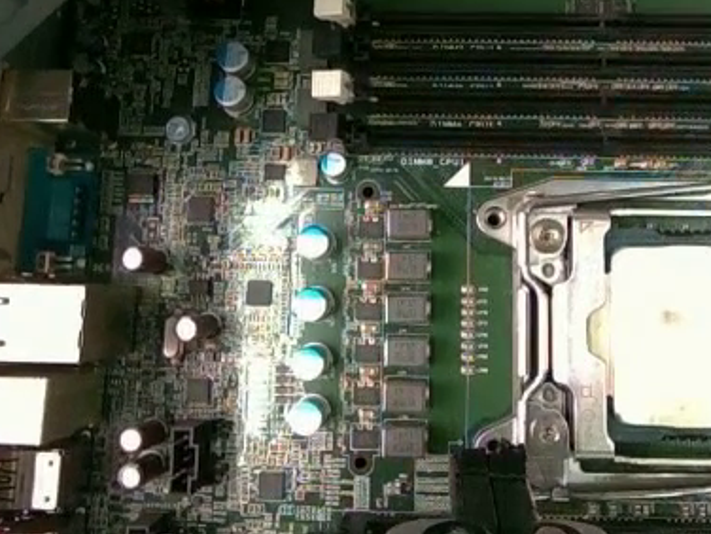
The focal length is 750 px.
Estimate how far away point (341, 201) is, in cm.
19.2
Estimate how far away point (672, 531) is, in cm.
17.6
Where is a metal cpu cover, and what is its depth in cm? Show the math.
Location: (691, 326)
Edges: (688, 185), (692, 494)
Span in pixels = sqrt((692 - 688)**2 + (494 - 185)**2) = 309 px
Physical span ~ 7.4 cm
Depth = focal length * physical span / span in pixels = 750 * 7.4 / 309 = 18.0 cm
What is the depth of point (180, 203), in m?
0.193
